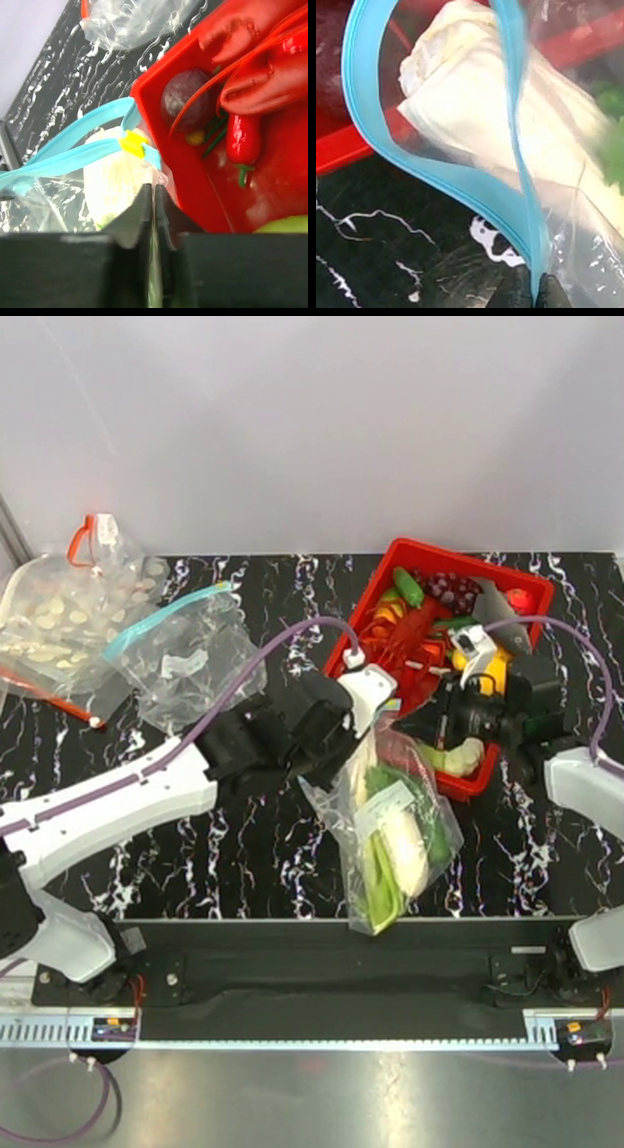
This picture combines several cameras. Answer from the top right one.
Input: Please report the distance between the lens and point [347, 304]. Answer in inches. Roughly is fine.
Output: 13 in.
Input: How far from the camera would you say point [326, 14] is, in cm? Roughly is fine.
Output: Somewhere near 26 cm.
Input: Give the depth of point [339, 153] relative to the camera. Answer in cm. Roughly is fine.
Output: About 25 cm.
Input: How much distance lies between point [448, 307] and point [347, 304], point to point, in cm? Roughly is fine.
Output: 6 cm
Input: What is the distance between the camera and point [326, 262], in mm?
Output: It's roughly 332 mm from the lens.
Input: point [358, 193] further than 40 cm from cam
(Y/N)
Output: N
